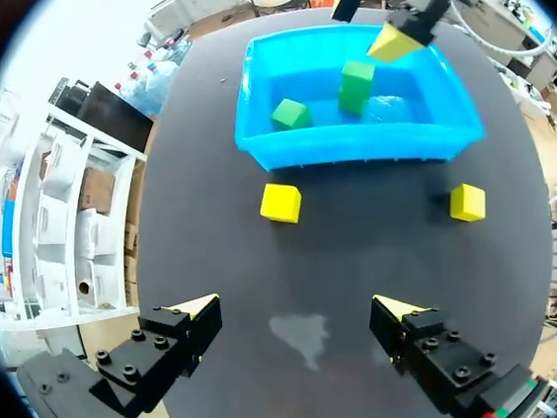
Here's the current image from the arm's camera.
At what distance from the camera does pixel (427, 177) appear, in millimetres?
184 mm

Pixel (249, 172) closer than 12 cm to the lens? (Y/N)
N

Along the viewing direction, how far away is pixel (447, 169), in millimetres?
178 mm

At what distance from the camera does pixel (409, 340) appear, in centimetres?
5.4 cm

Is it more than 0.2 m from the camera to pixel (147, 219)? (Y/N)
Y

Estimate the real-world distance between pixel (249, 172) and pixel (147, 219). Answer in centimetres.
17.7 cm

